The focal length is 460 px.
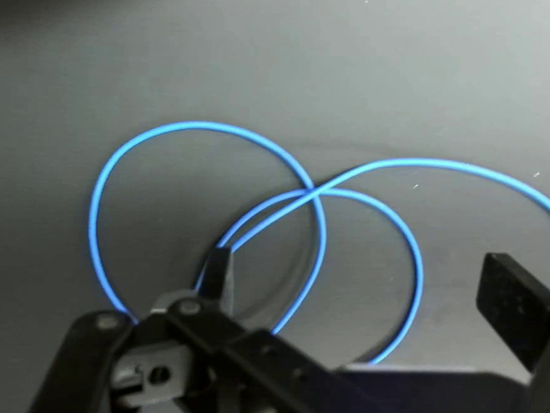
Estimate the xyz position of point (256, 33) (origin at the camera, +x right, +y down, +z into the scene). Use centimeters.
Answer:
(-1.5, -14.2, 38.3)

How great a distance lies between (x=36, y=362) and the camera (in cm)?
43.6

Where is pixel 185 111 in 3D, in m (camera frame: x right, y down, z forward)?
(-0.076, -0.081, 0.393)

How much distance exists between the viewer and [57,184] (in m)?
0.396

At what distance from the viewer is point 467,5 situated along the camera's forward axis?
39.8 centimetres

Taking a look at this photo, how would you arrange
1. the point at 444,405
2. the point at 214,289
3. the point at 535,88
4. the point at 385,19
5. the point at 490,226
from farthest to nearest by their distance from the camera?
1. the point at 490,226
2. the point at 535,88
3. the point at 385,19
4. the point at 214,289
5. the point at 444,405

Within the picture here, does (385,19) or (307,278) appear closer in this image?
(385,19)

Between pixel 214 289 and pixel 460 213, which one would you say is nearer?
pixel 214 289

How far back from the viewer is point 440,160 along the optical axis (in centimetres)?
43.1

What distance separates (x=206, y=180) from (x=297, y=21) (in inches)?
6.09

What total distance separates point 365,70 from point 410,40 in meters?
0.046

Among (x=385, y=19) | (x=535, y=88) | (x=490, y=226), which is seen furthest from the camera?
(x=490, y=226)

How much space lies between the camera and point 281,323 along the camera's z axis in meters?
0.445

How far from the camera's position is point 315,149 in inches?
16.31

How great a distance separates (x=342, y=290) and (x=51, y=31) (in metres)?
0.339

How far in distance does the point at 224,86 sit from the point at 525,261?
13.61 inches

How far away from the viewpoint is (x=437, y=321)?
0.477m

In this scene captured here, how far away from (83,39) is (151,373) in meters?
0.333

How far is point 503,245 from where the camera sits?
0.462m

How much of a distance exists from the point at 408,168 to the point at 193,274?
8.80 inches

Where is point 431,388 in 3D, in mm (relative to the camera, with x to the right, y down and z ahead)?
(31, 36, 91)

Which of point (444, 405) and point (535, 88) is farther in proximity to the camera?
point (535, 88)

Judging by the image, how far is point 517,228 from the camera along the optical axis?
459mm
